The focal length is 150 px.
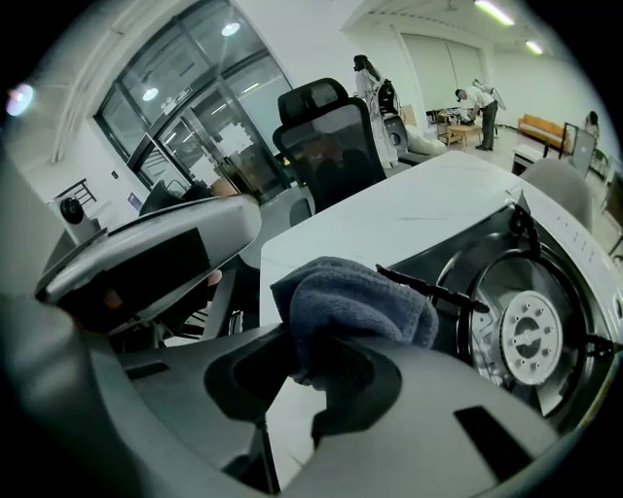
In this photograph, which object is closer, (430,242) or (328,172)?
(430,242)

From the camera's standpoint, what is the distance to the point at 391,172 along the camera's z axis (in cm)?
175.5

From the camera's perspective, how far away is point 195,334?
25.95 inches

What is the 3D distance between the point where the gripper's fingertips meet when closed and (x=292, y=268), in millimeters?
192

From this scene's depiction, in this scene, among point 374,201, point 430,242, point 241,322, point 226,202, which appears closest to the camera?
point 226,202

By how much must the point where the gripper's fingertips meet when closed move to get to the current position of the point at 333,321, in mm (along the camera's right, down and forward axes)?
(23, -9, -19)

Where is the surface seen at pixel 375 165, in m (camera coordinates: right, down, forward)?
(0.381, -0.492, 0.720)

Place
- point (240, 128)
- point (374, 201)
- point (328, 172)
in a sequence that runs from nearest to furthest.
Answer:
1. point (374, 201)
2. point (328, 172)
3. point (240, 128)

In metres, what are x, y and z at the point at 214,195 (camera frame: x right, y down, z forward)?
(-1.970, -1.223, 2.698)

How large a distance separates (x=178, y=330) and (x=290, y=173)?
3108mm

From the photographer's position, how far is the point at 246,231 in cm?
6.9

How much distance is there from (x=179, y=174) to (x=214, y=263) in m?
3.529

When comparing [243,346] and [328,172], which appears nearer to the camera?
[243,346]

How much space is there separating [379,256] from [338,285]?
170 mm

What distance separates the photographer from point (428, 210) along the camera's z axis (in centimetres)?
23.1

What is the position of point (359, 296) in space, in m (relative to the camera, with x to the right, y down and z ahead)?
(0.032, 0.027, 0.087)

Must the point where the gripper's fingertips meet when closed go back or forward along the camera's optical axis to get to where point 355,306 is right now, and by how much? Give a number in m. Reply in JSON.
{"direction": "back", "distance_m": 0.022}

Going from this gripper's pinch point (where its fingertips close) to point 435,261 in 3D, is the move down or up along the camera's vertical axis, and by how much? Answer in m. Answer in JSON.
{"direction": "up", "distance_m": 0.046}

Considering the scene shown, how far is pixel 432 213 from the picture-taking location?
0.730 feet

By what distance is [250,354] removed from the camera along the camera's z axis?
0.205 feet

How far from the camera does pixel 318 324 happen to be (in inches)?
3.54

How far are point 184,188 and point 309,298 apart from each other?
3543 mm

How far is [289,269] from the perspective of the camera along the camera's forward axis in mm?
299

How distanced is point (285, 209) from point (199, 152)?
6.725 feet

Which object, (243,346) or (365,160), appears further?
(365,160)

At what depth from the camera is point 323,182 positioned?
0.761 m
